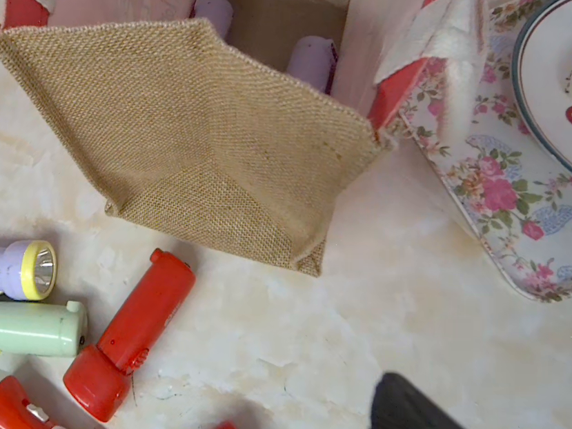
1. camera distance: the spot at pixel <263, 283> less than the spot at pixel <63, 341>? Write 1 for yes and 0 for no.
0
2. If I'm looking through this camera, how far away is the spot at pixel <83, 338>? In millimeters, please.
364
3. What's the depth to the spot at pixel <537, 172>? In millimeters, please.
442
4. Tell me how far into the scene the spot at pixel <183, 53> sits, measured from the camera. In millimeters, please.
200
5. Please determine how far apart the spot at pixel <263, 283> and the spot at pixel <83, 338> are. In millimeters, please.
154
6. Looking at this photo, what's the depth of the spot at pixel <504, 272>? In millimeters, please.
413
